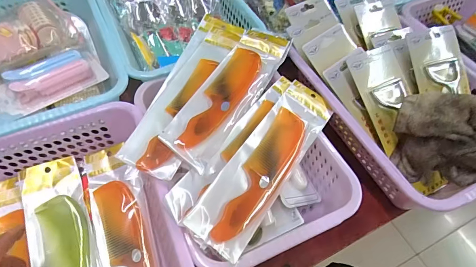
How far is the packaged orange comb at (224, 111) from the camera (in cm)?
43.3
